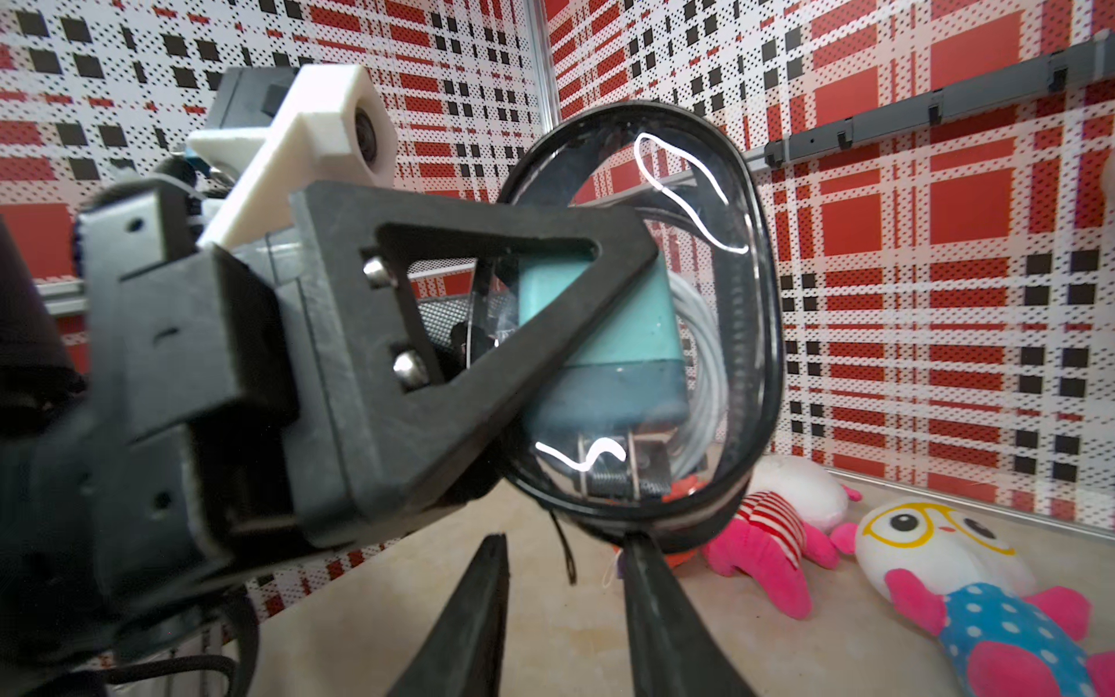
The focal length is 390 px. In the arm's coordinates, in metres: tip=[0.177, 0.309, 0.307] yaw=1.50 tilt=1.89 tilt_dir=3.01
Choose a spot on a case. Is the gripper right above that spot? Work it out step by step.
Case: at (664, 151)
Where the gripper would land: (563, 565)
Error right in the image ~ 0.045 m
Error up in the image ~ 0.026 m
Image right, in the arm's axes = (cos(yaw), sin(yaw)) = (cos(1.50), sin(1.50)) = (0.071, 0.997)
Image up, in the arm's axes = (-sin(yaw), cos(yaw)) = (-0.997, 0.071)
Move = error right * image right + error up * image up = 0.045 * (0.071, 0.997) + 0.026 * (-0.997, 0.071) = (-0.023, 0.047) m
Target = tip + move = (0.177, 0.309) + (-0.023, 0.047) = (0.154, 0.356) m
Length of the move = sqrt((-0.023)**2 + 0.047**2) = 0.052 m
Lined up (within 0.02 m)? 0.052 >= 0.02, so no
